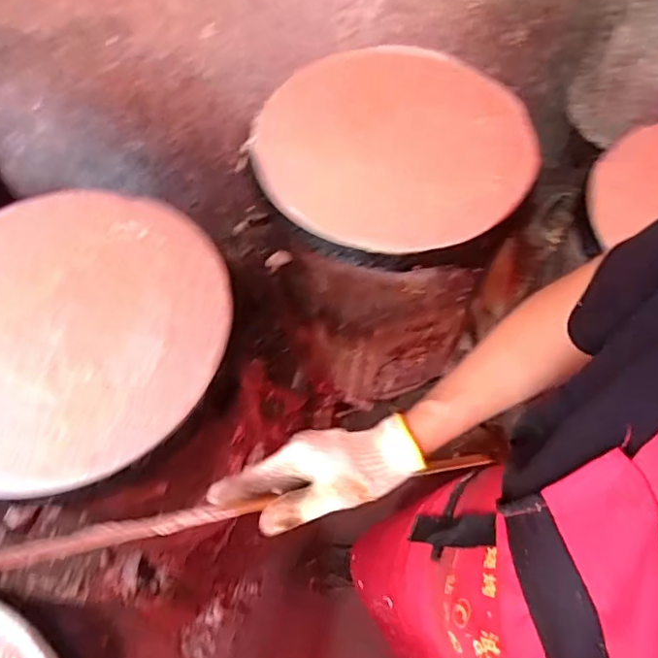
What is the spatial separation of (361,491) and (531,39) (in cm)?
131.9

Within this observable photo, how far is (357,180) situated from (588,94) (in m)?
0.763

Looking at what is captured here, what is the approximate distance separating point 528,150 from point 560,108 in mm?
978

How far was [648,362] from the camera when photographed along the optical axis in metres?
0.277

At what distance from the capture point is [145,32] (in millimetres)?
1183

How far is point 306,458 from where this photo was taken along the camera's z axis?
0.450m

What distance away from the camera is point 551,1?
1.294m

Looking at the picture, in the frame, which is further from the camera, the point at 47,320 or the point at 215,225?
the point at 215,225

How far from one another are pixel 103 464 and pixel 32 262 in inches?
10.59

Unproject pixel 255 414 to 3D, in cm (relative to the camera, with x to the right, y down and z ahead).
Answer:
(-14.7, 17.2, 108.6)

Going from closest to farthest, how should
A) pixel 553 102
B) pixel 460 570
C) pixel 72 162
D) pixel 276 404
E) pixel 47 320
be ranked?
pixel 460 570
pixel 47 320
pixel 276 404
pixel 72 162
pixel 553 102

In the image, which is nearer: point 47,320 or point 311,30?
point 47,320

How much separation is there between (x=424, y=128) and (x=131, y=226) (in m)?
0.427

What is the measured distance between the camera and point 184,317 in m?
0.625

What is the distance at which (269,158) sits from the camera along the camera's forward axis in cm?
74.8

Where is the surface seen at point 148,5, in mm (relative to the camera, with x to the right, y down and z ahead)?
(-364, -648, 1124)

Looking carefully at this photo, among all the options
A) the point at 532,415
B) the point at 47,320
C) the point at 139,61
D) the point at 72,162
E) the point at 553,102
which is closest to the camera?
the point at 532,415

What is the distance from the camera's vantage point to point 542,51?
1.413 meters

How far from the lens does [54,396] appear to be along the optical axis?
55.7cm

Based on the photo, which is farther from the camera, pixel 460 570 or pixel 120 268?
pixel 120 268

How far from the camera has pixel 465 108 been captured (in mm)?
814

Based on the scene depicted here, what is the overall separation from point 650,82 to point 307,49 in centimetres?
72.3

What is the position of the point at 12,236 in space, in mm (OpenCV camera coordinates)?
(-384, -111, 661)
